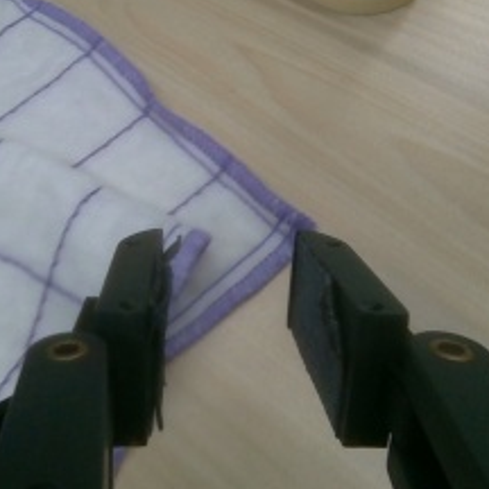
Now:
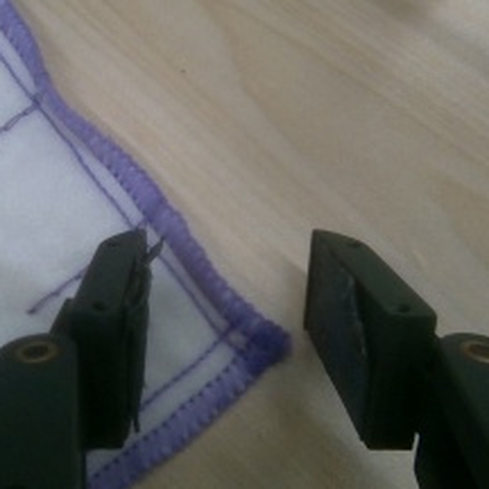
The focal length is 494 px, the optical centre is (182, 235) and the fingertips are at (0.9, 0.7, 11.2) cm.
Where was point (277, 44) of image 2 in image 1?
[289, 71]
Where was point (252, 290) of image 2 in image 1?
[292, 198]
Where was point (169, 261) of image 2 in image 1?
[237, 190]
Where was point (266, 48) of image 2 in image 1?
[282, 74]
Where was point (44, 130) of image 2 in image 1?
[152, 127]
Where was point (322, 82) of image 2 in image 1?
[319, 90]
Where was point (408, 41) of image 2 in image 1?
[370, 64]
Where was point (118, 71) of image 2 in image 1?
[194, 92]
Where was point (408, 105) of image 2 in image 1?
[374, 99]
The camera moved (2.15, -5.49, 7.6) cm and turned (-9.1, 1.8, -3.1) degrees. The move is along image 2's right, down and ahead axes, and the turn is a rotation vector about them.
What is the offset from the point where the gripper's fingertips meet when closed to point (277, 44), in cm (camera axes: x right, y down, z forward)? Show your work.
Same point in image 1: (289, 71)
Lens distortion: small
Without the rotation = (289, 71) rotated by (9.1, -1.8, 3.1) degrees = (291, -14)
Disparity in y = -14 − 44 = -58 px
Pixels from centre = -14 − 235 = -249 px
Depth = (focal length × move down − pixels from centre × move ahead) ÷ disparity = (494 × (-5.49) − (-249) × 7.6) ÷ (-58) = (-2712.06 − (-1892.4)) ÷ (-58) = -819.66 ÷ (-58) = 14.1 cm
Right of the camera = (x − centre x) × depth ÷ focal length = (277 − 182) × 14.1 ÷ 494 = 2.7 cm
Down from the camera = (y − centre y) × depth ÷ focal length = (44 − 235) × 14.1 ÷ 494 = -5.5 cm
From the fingertips = (right, down, depth) − fingertips = (2.7, -5.5, 14.1) − (0.9, 0.7, 11.2) = (1.8, -6.2, 2.9) cm
If I closed now, would that point be between the fingertips? no
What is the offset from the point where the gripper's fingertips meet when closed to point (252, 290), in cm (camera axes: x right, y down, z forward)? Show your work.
Same point in image 1: (292, 198)
Lens distortion: small
Without the rotation = (292, 198) rotated by (9.1, -1.8, 3.1) degrees = (282, 124)
Disparity in y = 124 − 290 = -166 px
Pixels from centre = 124 − 235 = -111 px
Depth = (focal length × move down − pixels from centre × move ahead) ÷ disparity = (494 × (-5.49) − (-111) × 7.6) ÷ (-166) = (-2712.06 − (-843.6)) ÷ (-166) = -1868.46 ÷ (-166) = 11.3 cm
Right of the camera = (x − centre x) × depth ÷ focal length = (252 − 182) × 11.3 ÷ 494 = 1.6 cm
Down from the camera = (y − centre y) × depth ÷ focal length = (290 − 235) × 11.3 ÷ 494 = 1.3 cm
From the fingertips = (right, down, depth) − fingertips = (1.6, 1.3, 11.3) − (0.9, 0.7, 11.2) = (0.7, 0.6, 0.1) cm
If I closed now, would that point be between the fingertips? yes
